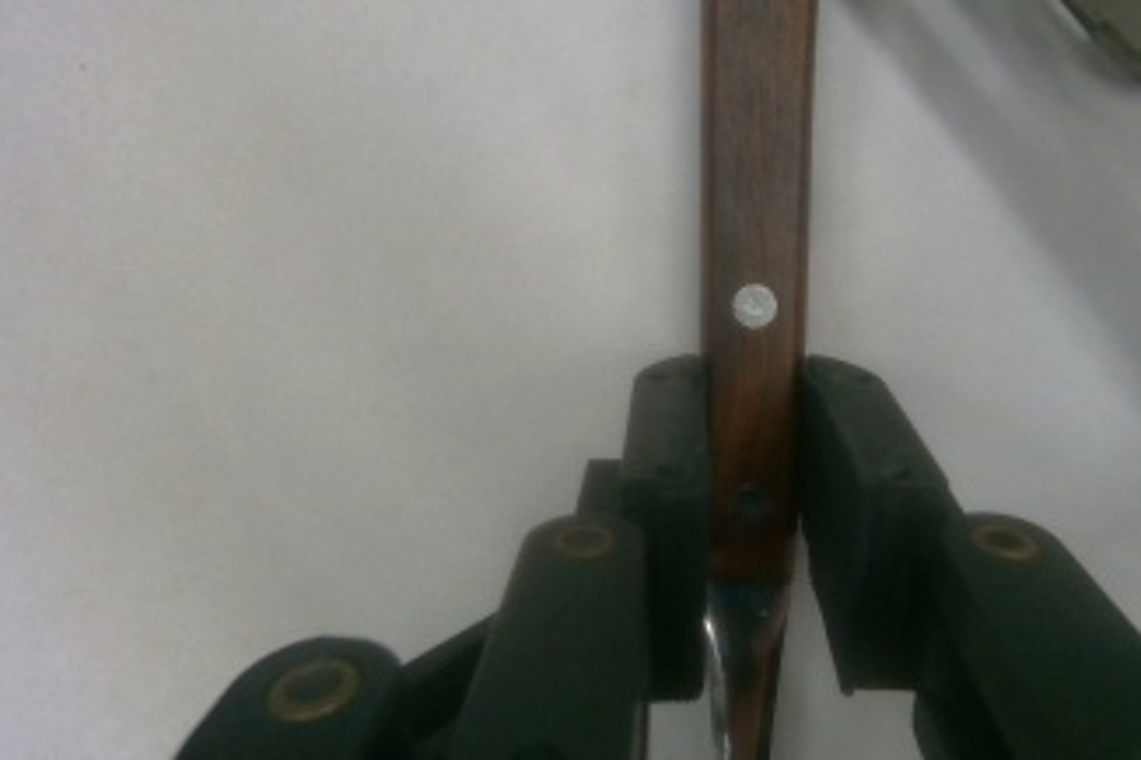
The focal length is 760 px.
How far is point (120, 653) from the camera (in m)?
0.120
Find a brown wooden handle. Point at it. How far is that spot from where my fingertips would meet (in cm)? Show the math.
Where the fingertips would meet: pixel (745, 427), depth ≈ 11.2 cm
Brown wooden handle: pixel (764, 148), depth ≈ 8.6 cm
Ahead = object depth − fingertip depth = 8.6 − 11.2 = -2.6 cm
Right of the fingertips ≈ 0.0 cm
Down from the fingertips ≈ -3.3 cm
Distance = √(ahead² + right² + down²) = √((-2.6)² + 0.0² + (-3.3)²) = 4.2 cm
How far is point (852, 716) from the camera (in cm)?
11.2
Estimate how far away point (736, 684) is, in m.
0.095
